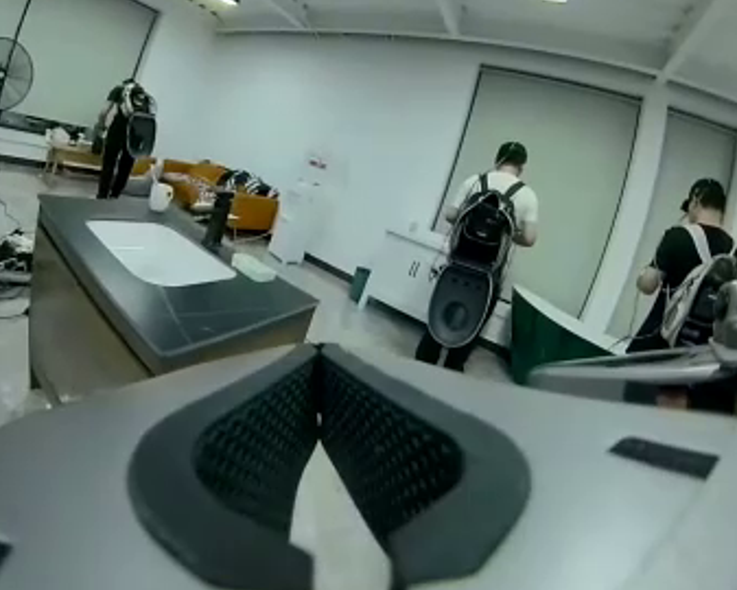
(1) How far into the scene is pixel x=235, y=90, counting from the camera? No need to be exact.
Solution: about 3.7 meters
(2) Does the gap between the lens and pixel x=388, y=64 exceed 2 meters?
Solution: yes
(3) How far back from the lens is pixel x=609, y=243? No need to be exact.
Solution: about 2.7 meters
(4) Give the 3D distance separating pixel x=600, y=317 and pixel x=340, y=57. No need to be exact.
Solution: about 3.7 meters
(5) Compare the depth of pixel x=213, y=164 and pixel x=340, y=57. Which is farther?
Solution: pixel x=213, y=164
(6) quick q: pixel x=600, y=317 under 5 meters from the cam?
Solution: yes
